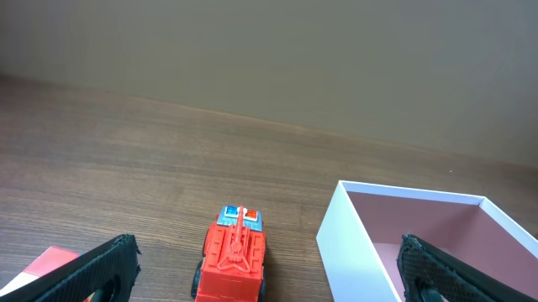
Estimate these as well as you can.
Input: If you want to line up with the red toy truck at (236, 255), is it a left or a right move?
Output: I'd say left.
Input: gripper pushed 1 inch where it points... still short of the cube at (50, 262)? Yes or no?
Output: Yes.
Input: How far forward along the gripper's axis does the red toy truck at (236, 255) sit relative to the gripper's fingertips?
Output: Looks like 8.3 centimetres.
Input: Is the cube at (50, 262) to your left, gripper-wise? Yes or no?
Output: Yes.
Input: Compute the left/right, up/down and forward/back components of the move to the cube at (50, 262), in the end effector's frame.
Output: The gripper should go 16.0 centimetres left, 8.9 centimetres down and 7.2 centimetres forward.
